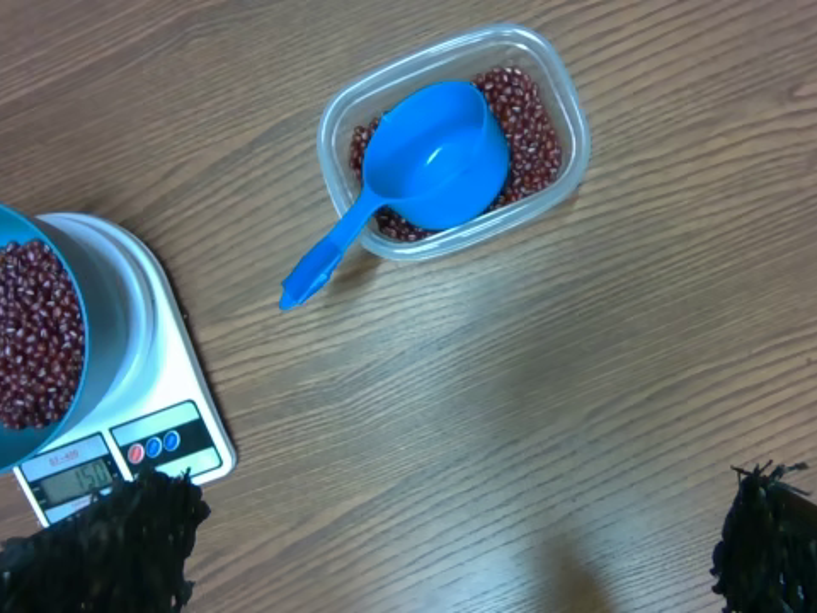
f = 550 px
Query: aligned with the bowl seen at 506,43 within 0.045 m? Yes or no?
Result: no
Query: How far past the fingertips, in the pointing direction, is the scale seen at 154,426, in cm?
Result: about 25 cm
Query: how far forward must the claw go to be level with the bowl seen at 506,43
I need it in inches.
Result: about 12 in
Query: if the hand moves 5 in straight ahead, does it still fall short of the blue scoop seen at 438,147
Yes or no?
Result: yes
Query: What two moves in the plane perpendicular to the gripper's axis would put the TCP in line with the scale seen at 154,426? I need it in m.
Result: left by 0.23 m; down by 0.18 m
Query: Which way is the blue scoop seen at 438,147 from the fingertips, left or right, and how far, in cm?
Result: left by 2 cm
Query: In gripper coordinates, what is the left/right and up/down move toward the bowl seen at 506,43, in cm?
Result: right by 2 cm; up by 8 cm
